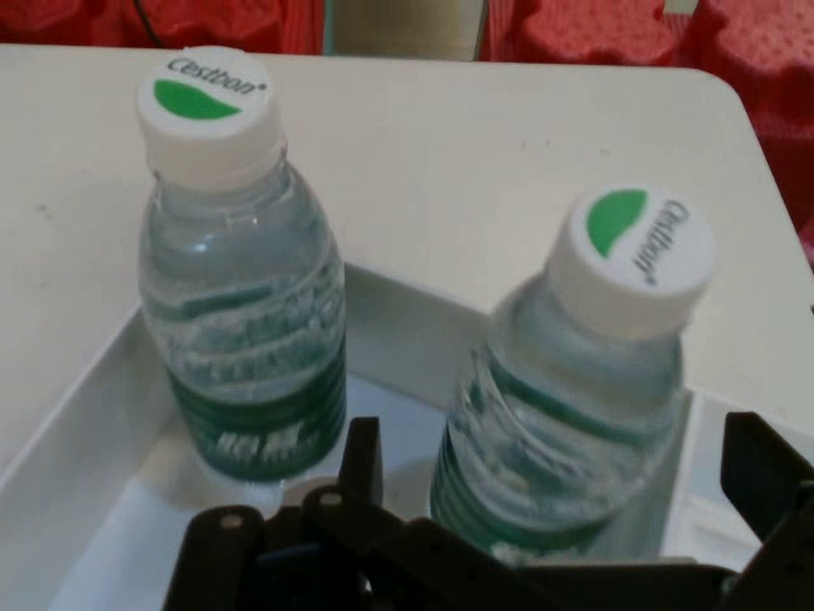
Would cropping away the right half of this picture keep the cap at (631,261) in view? No.
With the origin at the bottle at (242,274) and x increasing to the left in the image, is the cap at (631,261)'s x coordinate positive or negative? Negative.
